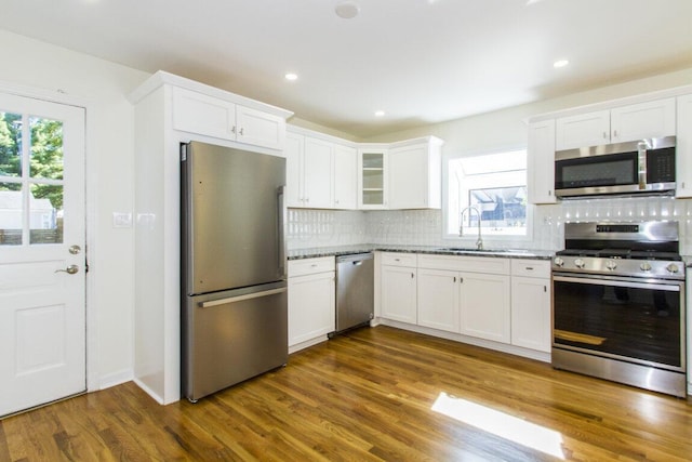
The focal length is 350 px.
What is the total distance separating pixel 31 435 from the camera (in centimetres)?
204

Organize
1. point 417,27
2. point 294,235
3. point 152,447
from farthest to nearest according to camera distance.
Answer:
point 294,235
point 417,27
point 152,447

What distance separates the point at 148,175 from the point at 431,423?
2.54m

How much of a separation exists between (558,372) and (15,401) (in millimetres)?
3902

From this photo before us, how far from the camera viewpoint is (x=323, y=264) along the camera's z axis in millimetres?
3564

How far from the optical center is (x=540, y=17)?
85.1 inches

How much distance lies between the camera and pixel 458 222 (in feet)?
14.1

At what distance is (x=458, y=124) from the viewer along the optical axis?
4.20 metres

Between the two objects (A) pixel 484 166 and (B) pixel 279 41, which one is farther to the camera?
(A) pixel 484 166

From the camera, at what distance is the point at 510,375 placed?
282 centimetres

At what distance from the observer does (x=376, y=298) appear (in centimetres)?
419

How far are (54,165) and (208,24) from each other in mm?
1447

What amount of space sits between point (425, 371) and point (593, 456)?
4.07 feet

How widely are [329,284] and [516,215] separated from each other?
215 centimetres

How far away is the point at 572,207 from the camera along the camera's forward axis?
3400 mm

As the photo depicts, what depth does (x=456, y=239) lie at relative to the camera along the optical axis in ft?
13.9

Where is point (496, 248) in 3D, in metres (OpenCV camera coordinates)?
(1.64, 0.19, 3.85)

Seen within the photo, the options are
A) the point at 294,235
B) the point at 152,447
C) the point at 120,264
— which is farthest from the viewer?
the point at 294,235

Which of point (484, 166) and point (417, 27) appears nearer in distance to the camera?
point (417, 27)

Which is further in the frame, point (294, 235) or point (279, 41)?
point (294, 235)

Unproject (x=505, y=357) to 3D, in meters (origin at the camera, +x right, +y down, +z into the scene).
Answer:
(1.45, 1.15, 3.22)

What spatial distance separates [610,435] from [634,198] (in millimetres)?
2072

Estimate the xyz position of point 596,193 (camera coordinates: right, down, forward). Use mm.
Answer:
(2097, -317, 2965)
